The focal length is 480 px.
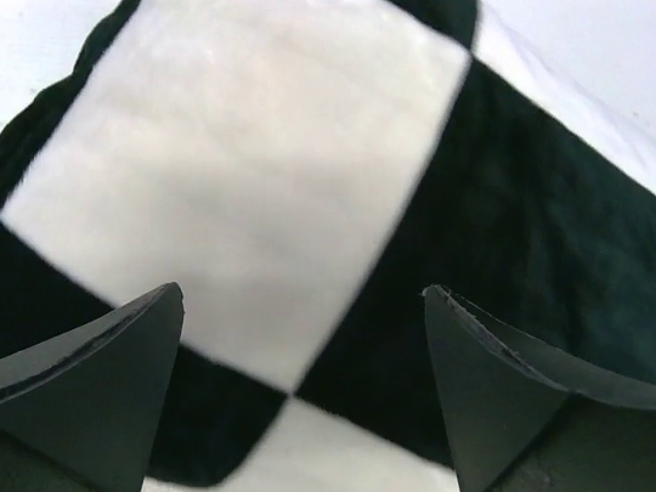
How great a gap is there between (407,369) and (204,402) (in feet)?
0.28

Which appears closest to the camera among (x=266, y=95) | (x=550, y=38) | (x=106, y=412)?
(x=106, y=412)

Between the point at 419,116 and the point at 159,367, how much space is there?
5.42 inches

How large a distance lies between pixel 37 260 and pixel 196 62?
0.10 meters

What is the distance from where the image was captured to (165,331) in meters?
0.13

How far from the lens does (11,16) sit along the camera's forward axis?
302 millimetres

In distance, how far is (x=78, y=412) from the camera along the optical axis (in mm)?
86

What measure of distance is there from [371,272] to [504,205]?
68 millimetres

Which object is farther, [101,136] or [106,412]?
[101,136]

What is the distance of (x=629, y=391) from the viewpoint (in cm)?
7.0

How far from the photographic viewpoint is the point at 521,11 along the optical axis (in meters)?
0.41

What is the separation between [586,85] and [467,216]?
323mm

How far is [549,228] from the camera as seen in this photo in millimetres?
215

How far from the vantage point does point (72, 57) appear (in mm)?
313

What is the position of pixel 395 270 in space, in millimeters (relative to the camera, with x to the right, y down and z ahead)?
(28, 10, 199)

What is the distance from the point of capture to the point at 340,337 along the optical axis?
0.20 meters

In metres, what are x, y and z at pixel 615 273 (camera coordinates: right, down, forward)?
(0.135, 0.013, 0.225)

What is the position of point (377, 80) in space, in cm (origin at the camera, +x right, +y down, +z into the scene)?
(2.0, -6.7, 19.3)

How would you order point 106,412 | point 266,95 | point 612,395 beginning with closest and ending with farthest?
point 612,395 → point 106,412 → point 266,95

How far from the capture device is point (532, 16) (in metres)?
0.42

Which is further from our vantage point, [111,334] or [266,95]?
[266,95]

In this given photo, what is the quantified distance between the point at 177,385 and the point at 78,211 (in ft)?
0.27

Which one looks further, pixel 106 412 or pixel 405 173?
pixel 405 173
